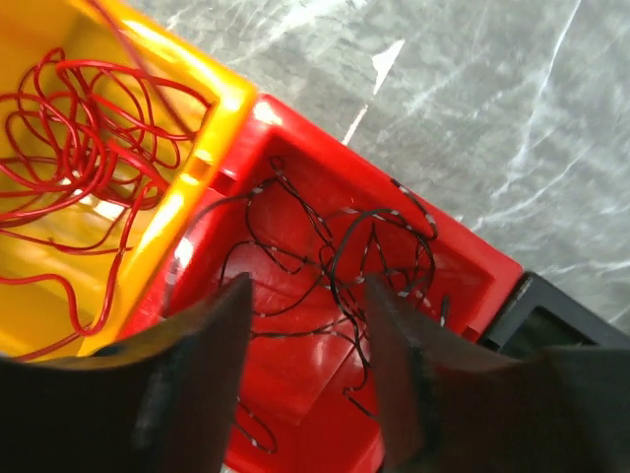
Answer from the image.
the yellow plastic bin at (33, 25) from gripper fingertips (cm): 16.2
